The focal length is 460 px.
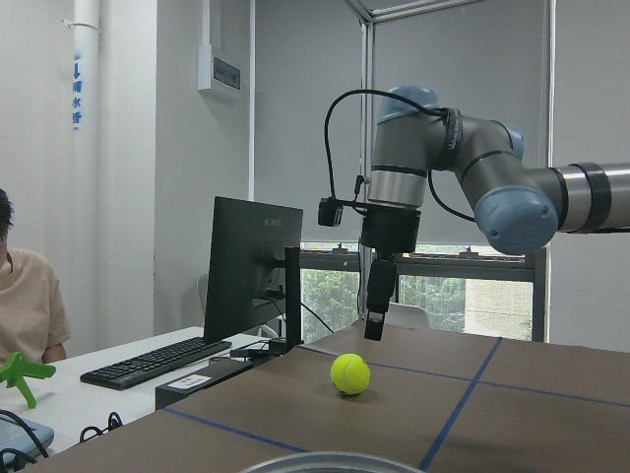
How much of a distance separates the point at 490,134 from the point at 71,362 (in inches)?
47.96

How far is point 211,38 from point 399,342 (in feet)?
6.765

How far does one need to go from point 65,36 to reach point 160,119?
79.6cm

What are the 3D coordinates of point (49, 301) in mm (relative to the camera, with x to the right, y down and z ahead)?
(-786, 185, 1350)

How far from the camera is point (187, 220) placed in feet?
7.884

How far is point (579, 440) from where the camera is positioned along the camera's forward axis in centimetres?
61.9

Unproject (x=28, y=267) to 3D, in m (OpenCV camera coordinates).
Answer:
(-0.803, 0.081, 1.274)

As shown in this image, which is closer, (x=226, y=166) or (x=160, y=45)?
(x=160, y=45)

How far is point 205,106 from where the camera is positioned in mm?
2505

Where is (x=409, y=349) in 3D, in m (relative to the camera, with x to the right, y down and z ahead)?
(0.220, 0.257, 1.062)

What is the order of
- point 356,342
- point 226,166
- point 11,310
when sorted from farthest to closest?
point 226,166 → point 11,310 → point 356,342

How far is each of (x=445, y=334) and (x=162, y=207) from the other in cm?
157.1

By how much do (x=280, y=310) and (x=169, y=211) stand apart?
1.263 metres

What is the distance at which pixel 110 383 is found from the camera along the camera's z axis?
1.065m

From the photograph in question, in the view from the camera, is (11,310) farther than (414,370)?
Yes

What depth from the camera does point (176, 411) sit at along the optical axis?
27.31 inches

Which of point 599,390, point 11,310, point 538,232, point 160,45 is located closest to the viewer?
point 538,232

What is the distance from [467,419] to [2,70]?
254.8cm

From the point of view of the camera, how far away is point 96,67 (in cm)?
226.0

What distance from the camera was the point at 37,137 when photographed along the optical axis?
2.353 m

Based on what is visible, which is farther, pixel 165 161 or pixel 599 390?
pixel 165 161

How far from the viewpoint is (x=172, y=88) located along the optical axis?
2291mm

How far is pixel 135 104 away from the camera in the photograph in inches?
88.10
